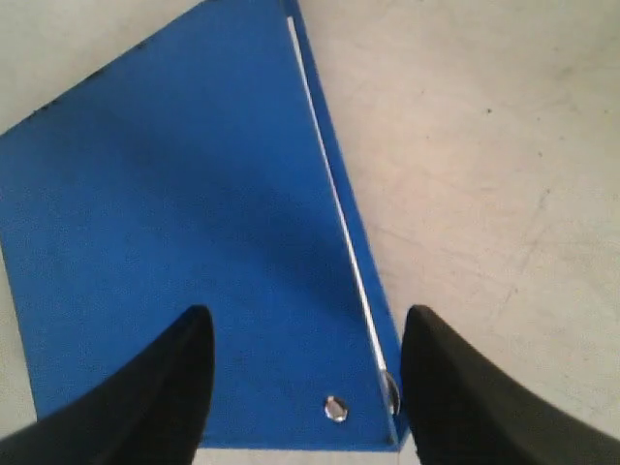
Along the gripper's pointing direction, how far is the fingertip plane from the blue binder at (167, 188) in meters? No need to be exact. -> 0.07 m.
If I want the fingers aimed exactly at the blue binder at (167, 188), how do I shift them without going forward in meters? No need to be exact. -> Left 0.05 m, up 0.02 m.
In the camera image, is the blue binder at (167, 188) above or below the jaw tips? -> Above.
